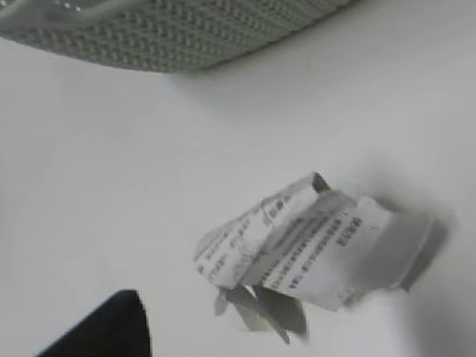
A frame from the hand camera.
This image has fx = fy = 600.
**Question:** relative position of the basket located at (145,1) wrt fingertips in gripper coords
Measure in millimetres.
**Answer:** left 43 millimetres, up 56 millimetres, forward 70 millimetres

